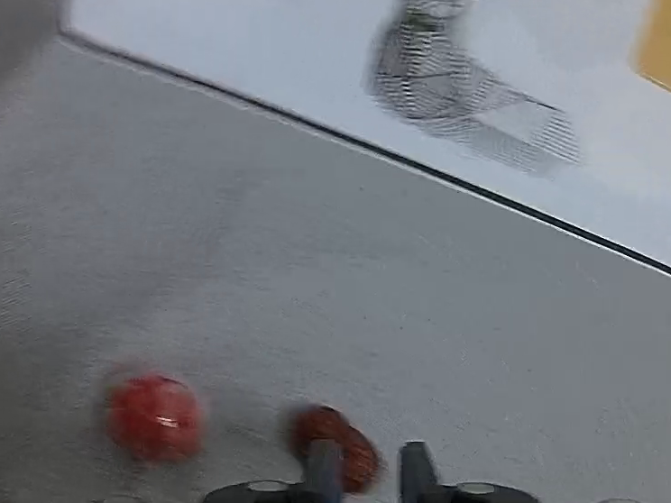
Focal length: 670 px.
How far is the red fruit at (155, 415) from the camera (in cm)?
20.3
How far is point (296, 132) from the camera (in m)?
0.30
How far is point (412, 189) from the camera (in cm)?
31.0
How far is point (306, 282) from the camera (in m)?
0.27
